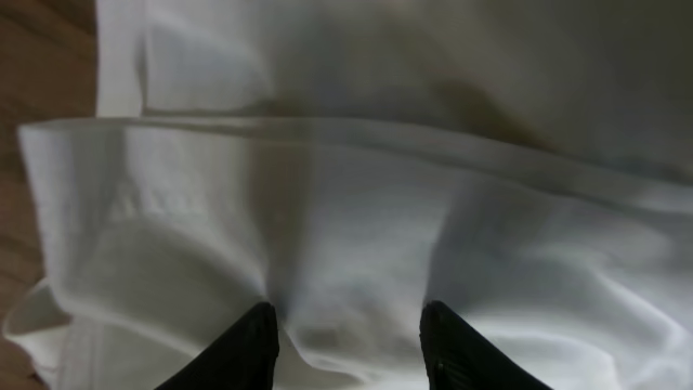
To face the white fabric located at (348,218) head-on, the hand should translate 0 mm right and 28 mm up.
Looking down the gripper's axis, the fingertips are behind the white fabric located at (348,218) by 7 mm.
